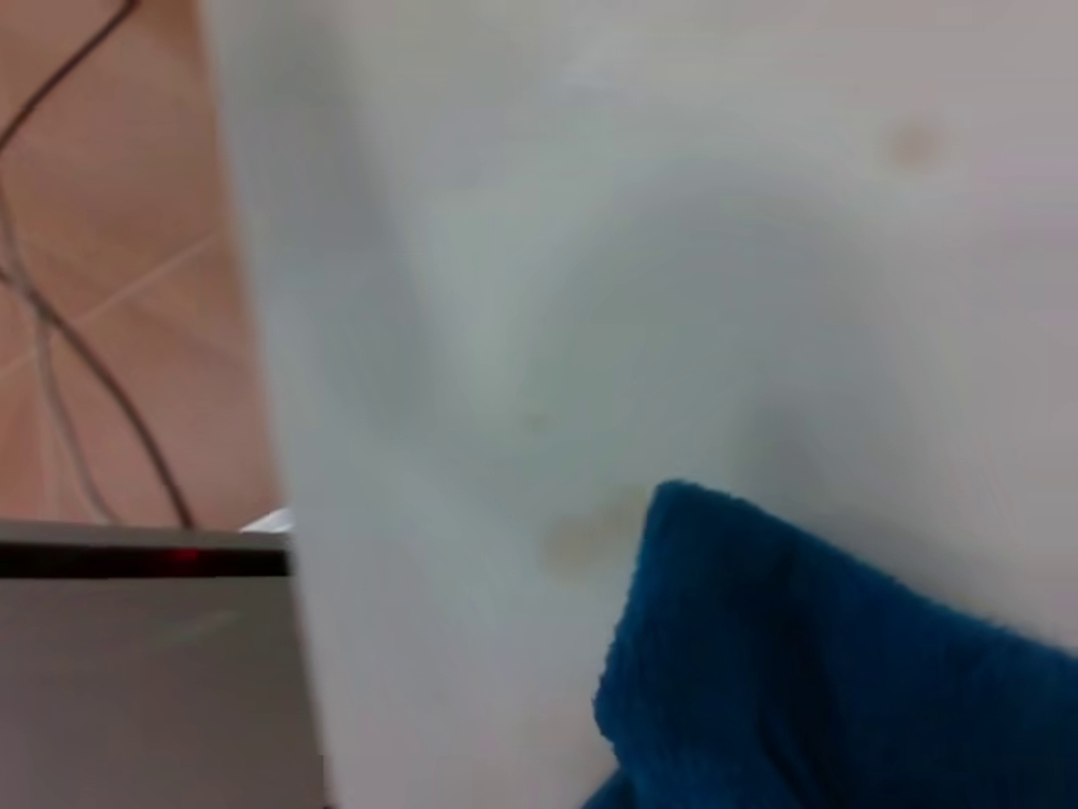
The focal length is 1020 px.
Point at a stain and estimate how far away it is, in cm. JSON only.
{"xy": [581, 540], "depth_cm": 23.4}
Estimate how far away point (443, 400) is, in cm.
25.5
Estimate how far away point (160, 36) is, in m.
1.57
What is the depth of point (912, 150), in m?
0.21
